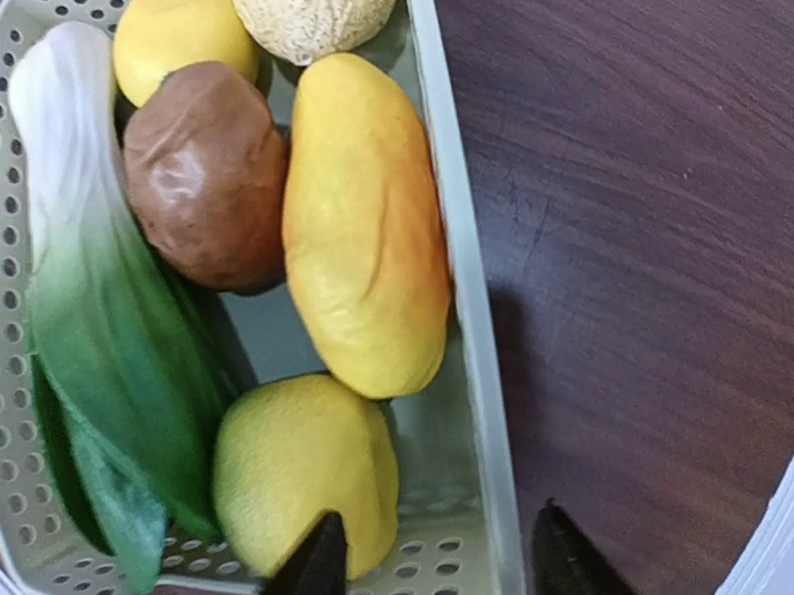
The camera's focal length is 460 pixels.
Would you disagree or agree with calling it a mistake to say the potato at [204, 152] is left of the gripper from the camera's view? Disagree
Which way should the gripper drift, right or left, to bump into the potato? Left
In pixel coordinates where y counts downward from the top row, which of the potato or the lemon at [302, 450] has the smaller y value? The potato
